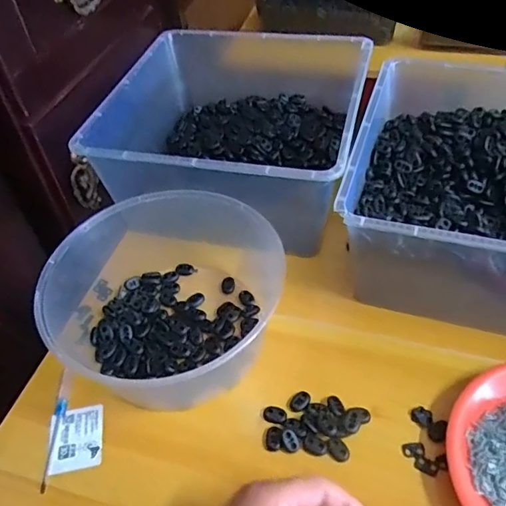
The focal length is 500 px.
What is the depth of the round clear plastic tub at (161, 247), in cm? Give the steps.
Endpoints: (33, 300), (279, 300)
Actual span: about 25.4 cm
Span in pixels = 279 - 33 = 246 px
Depth = focal length * actual span / span in pixels = 500 * 25.4 / 246 = 51.6 cm
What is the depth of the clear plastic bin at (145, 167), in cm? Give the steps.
Endpoints: (68, 143), (350, 143)
Actual span: about 36.2 cm
Span in pixels = 350 - 68 = 282 px
Depth = focal length * actual span / span in pixels = 500 * 36.2 / 282 = 64.2 cm
